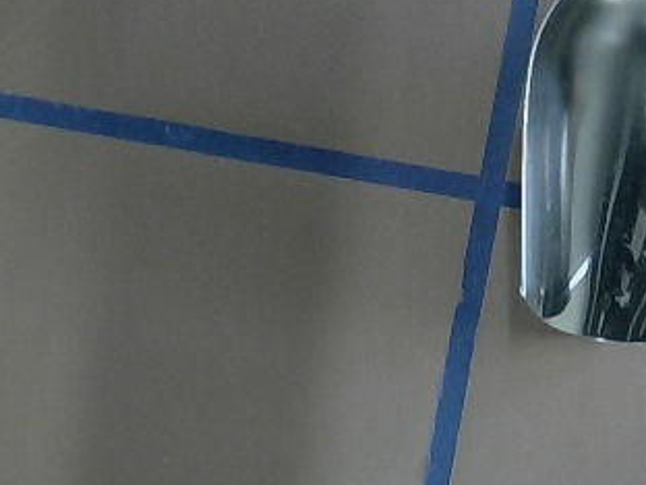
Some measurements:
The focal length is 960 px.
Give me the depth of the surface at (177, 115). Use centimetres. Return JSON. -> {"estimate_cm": 37.5}
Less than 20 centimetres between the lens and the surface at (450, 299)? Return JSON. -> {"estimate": false}
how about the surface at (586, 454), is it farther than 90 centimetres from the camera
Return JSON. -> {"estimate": false}
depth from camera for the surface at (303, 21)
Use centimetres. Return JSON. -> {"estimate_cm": 36.8}
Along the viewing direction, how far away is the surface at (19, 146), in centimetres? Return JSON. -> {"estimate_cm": 38.2}
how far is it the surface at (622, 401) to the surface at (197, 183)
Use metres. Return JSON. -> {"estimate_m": 0.182}
